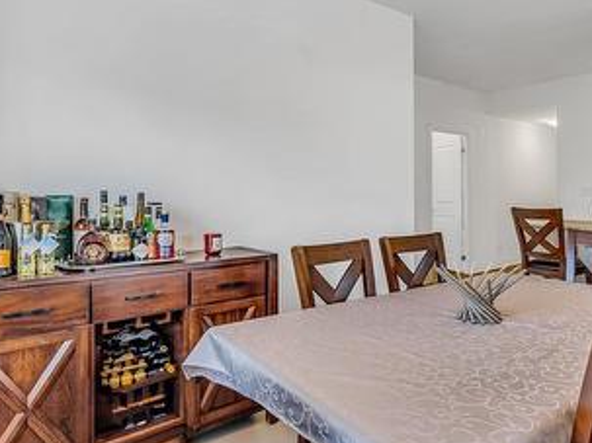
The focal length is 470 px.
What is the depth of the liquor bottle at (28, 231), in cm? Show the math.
Endpoints: (26, 193), (27, 278)
Actual size: about 32.2 cm
Apparent size = sqrt((27 - 26)^2 + (278 - 193)^2) = 85 px
Distance = focal length * actual size / apparent size = 470 * 32.2 / 85 = 178.0 cm
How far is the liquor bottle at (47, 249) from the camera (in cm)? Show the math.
Endpoints: (50, 222), (45, 276)
Actual size: about 21.0 cm
Apparent size = sqrt((50 - 45)^2 + (276 - 222)^2) = 54 px
Distance = focal length * actual size / apparent size = 470 * 21.0 / 54 = 182.8 cm
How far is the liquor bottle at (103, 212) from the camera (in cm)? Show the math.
Endpoints: (104, 188), (104, 230)
Actual size: about 18.8 cm
Apparent size = 230 - 188 = 42 px
Distance = focal length * actual size / apparent size = 470 * 18.8 / 42 = 210.4 cm
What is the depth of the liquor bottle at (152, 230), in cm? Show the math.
Endpoints: (154, 202), (149, 258)
Actual size: about 26.1 cm
Apparent size = sqrt((154 - 149)^2 + (258 - 202)^2) = 56 px
Distance = focal length * actual size / apparent size = 470 * 26.1 / 56 = 219.1 cm
